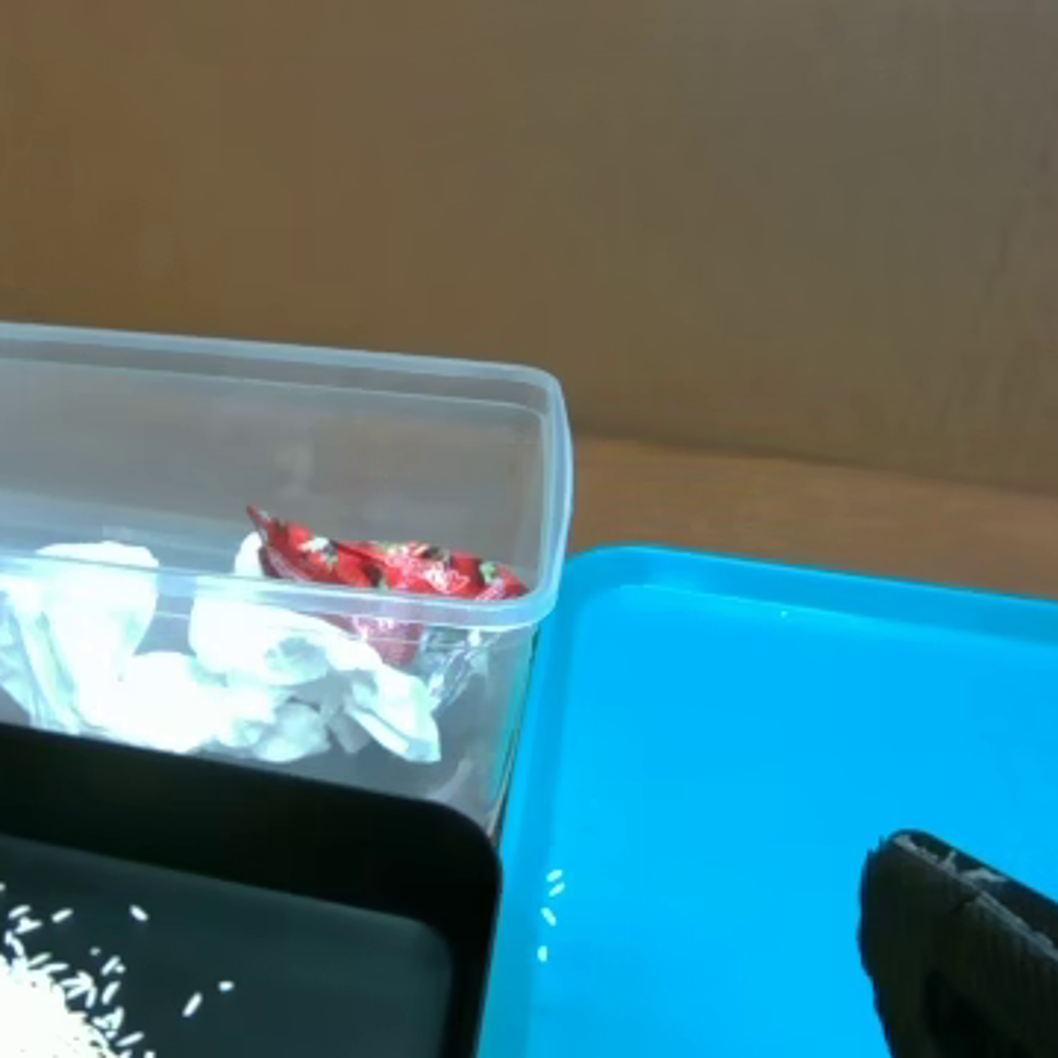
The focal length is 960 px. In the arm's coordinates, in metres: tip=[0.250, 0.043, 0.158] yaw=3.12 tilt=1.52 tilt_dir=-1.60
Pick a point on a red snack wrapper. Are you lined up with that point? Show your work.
Red snack wrapper: pixel (301, 556)
Going straight down, the gripper lands: below the picture
Error right in the picture ~ -0.033 m
Error up in the picture ~ 0.244 m
Picture right, in the arm's axes = (cos(yaw), sin(yaw)) = (cos(3.12), sin(3.12)) = (-1.000, 0.022)
Picture up, in the arm's axes = (-sin(yaw), cos(yaw)) = (-0.022, -1.000)
Move = error right * picture right + error up * picture up = -0.033 * (-1.000, 0.022) + 0.244 * (-0.022, -1.000) = (0.028, -0.245) m
Target = tip + move = (0.250, 0.043) + (0.028, -0.245) = (0.278, -0.202) m
Length of the move = sqrt(0.028**2 + (-0.245)**2) = 0.247 m
Lined up (within 0.02 m)? 0.247 >= 0.02, so no
